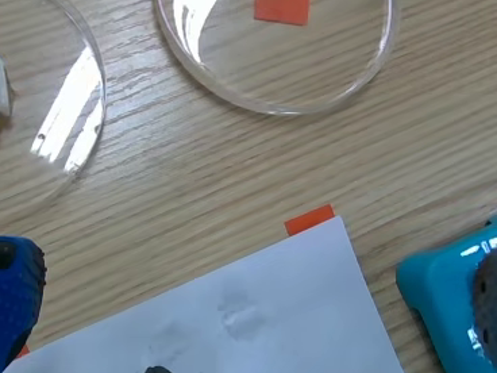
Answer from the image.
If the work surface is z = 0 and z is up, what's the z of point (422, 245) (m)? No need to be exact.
0.00 meters
